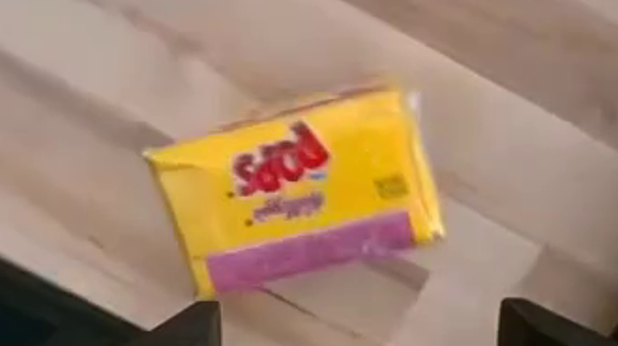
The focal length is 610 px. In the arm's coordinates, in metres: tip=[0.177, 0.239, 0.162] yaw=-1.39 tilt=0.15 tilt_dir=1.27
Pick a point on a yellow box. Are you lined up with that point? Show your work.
Yellow box: pixel (300, 191)
Spot straight below the gripper: (379, 234)
Offset right in the picture ≈ -0.021 m
Offset up in the picture ≈ 0.010 m
Picture right, in the arm's axes = (cos(yaw), sin(yaw)) = (cos(-1.39), sin(-1.39)) = (0.180, -0.984)
Picture up, in the arm's axes = (-sin(yaw), cos(yaw)) = (0.984, 0.180)
Move = offset right · picture right + offset up · picture up = -0.021 · (0.180, -0.984) + 0.010 · (0.984, 0.180) = (0.006, 0.022) m
Goal = tip + move = (0.177, 0.239) + (0.006, 0.022) = (0.183, 0.261) m
Length of the move = √(0.006² + 0.022²) = 0.023 m
Lined up (within 0.02 m)? 0.023 ≥ 0.02, so no
